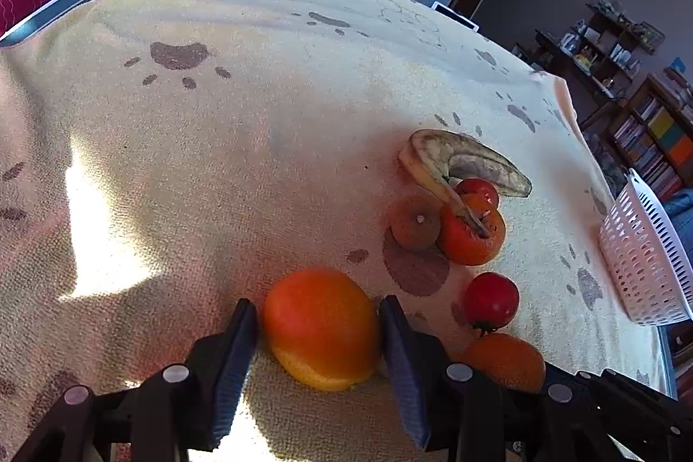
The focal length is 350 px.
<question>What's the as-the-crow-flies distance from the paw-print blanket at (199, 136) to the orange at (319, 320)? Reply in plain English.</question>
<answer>It's about 0.115m.</answer>
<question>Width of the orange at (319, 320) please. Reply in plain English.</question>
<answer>0.037m</answer>
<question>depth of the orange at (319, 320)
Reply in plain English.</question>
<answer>The depth is 0.105m.</answer>
